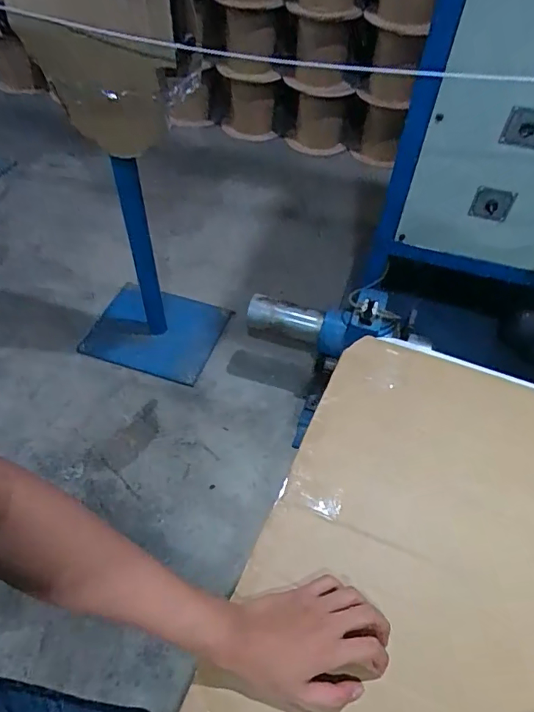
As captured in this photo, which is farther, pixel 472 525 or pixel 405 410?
pixel 405 410

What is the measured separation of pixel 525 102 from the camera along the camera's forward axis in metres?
1.063

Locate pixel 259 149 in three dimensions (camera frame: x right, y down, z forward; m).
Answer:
(-0.043, -1.067, 2.587)

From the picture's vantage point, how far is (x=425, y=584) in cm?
53.9

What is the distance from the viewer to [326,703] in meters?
0.436

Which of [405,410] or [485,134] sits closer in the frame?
[405,410]

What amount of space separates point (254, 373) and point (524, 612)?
3.877ft

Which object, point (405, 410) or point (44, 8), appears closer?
point (405, 410)

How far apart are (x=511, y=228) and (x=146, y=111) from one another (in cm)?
91.4

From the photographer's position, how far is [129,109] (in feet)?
3.291

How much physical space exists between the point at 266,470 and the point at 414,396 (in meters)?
0.781

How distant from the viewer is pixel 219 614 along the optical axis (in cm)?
44.2

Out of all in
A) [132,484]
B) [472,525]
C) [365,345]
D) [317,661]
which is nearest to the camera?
[317,661]

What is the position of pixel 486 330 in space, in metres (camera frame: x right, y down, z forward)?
(0.761, -0.083, 1.680)

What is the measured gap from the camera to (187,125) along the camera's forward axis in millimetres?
2594

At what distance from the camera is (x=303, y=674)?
42.7cm

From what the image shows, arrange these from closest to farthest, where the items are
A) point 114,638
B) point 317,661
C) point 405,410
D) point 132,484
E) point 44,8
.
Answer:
1. point 317,661
2. point 405,410
3. point 44,8
4. point 114,638
5. point 132,484

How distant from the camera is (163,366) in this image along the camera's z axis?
63.46 inches

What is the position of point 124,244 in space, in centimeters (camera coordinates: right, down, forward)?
(-58.8, -45.2, 199.5)

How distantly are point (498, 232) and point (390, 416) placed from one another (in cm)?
82.0

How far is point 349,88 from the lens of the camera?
7.704 feet

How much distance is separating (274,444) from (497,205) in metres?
0.872

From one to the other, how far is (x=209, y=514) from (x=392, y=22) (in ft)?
7.107
